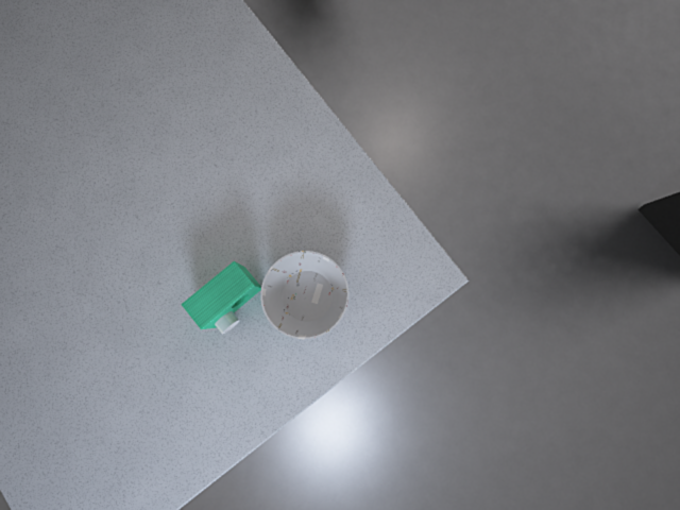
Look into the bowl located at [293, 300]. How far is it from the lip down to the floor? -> 1.6 inches.
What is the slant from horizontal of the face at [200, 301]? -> 0°.
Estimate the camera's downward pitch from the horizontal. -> 80°.
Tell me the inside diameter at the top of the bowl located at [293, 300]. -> 4.0 inches.
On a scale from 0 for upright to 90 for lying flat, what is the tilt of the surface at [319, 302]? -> 90°.
